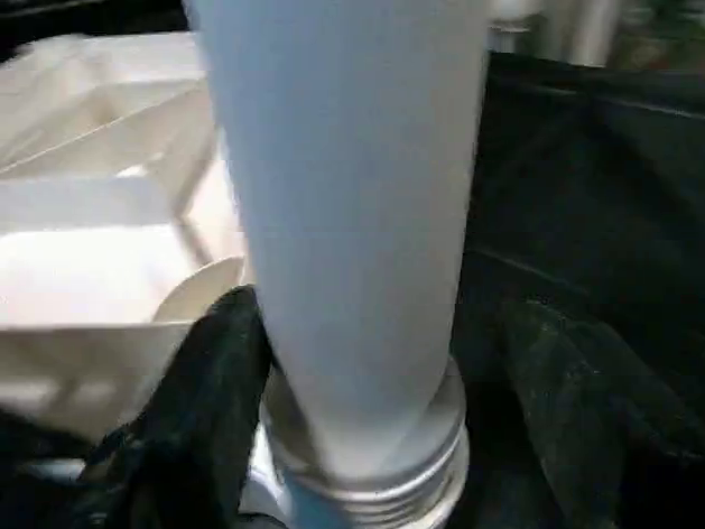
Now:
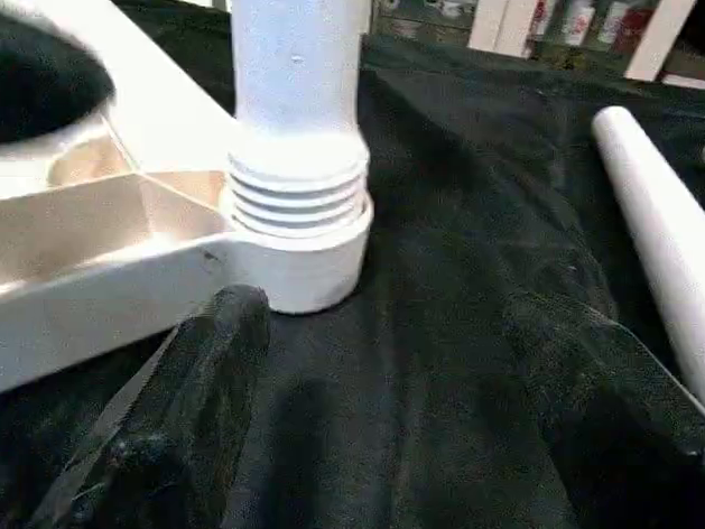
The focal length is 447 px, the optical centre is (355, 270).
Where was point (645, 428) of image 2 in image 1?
on the gripper
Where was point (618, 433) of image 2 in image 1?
on the gripper
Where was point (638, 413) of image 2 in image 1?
on the gripper
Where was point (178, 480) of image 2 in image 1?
on the gripper
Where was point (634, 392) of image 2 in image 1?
on the gripper
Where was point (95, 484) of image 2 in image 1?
on the gripper
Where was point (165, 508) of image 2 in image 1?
on the gripper
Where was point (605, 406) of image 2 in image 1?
on the gripper
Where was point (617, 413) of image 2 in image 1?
on the gripper
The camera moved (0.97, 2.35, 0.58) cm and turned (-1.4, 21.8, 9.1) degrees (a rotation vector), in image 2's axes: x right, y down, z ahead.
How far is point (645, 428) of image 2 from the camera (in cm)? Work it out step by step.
Match in image 1: it moves with the camera, so can't triangulate
Depth by eye ≈ 6.1 cm
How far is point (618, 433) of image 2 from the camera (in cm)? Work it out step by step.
Match in image 1: it moves with the camera, so can't triangulate
Depth by eye ≈ 6.4 cm
